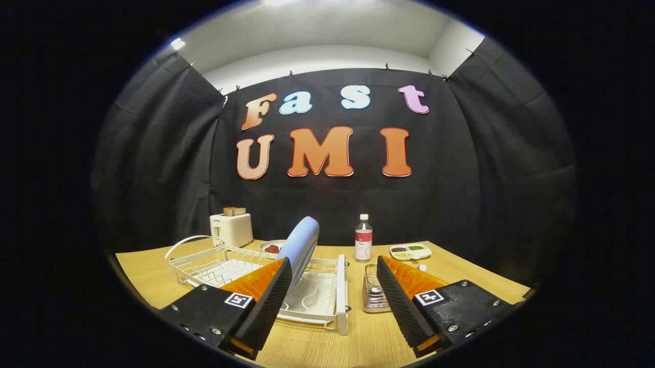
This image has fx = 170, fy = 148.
Depth of the spot at (268,177) from the viewer (inches)? Answer in JSON. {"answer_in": 35.3}
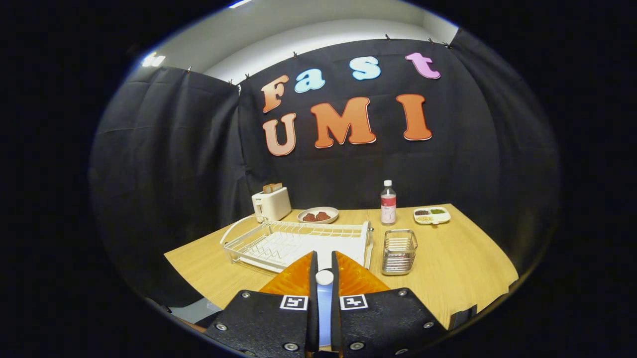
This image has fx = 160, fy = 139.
Depth of the spot at (461,171) from the viewer (inches)? Answer in JSON. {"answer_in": 25.5}
